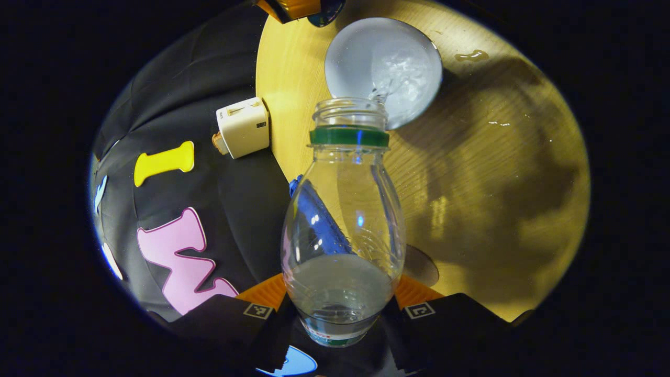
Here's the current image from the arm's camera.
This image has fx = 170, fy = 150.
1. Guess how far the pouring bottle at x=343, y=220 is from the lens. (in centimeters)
That's 6.5 cm.
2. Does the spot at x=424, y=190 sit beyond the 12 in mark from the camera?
No
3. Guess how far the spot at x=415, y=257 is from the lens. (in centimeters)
18.5 cm from the camera.
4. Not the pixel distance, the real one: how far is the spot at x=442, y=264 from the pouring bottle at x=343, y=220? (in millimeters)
approx 171 mm
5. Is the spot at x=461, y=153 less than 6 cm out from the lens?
No
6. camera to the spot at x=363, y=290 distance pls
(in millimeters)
Roughly 65 mm.
